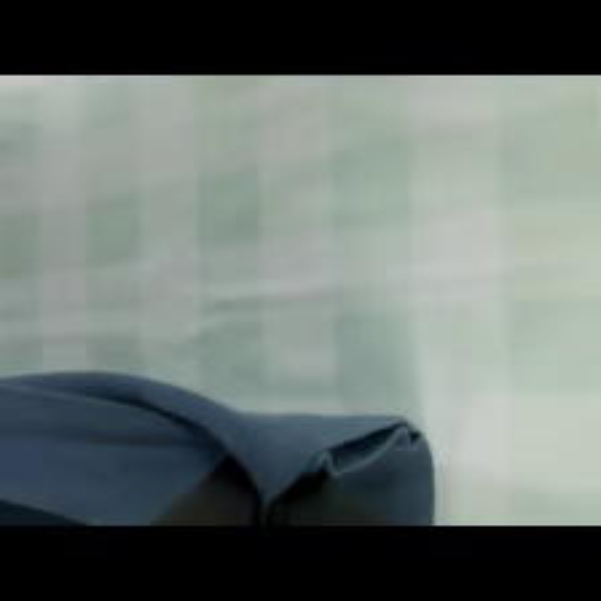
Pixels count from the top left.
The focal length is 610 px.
Prompt: The spot at (291,495) and the spot at (293,275): which one is nearer to the camera?
Response: The spot at (291,495)

Prompt: Which would the camera see as farther away: the spot at (438,143) or the spot at (49,234)?
Response: The spot at (49,234)

Prompt: Distance of the spot at (317,205) from the lens, in centimeters? No need to be exact.
Response: Approximately 32 cm

Prompt: Need depth of the spot at (352,213) from the camera. (Unit: centimeters) No need to be exact.
Response: Approximately 31 cm

Prompt: Tell me how far into the scene the spot at (411,272) sits, measured from the camera. (Unit: centimeters) No need to be exact.
Response: Approximately 30 cm

